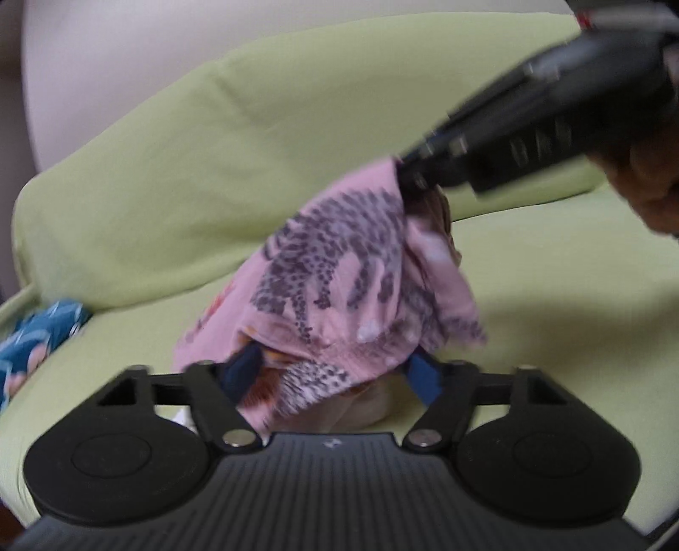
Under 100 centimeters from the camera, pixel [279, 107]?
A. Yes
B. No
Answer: A
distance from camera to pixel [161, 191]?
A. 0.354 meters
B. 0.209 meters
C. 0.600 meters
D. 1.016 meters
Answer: C
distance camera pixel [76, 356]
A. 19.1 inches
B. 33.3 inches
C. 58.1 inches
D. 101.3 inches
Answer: A
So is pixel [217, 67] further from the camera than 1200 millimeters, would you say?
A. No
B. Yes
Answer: A
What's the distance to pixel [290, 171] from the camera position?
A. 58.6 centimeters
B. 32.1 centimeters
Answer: A
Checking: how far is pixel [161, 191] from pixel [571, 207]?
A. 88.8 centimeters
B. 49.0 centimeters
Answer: A
